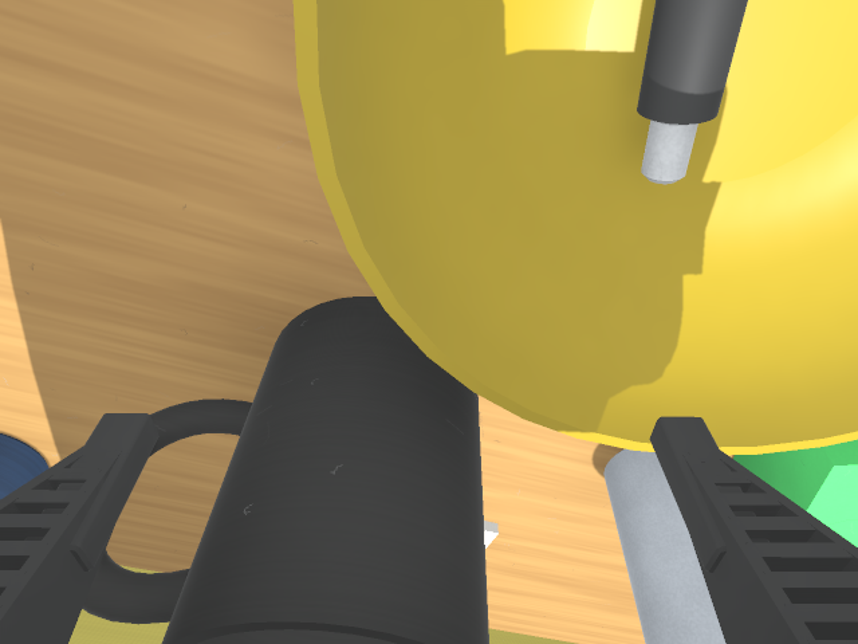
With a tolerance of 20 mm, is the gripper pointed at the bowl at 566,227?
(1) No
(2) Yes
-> 1
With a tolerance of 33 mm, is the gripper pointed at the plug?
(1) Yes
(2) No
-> 2
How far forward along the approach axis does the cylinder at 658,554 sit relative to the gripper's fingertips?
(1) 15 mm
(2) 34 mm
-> 1
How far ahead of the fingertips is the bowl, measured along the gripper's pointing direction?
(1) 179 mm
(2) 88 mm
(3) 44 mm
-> 3
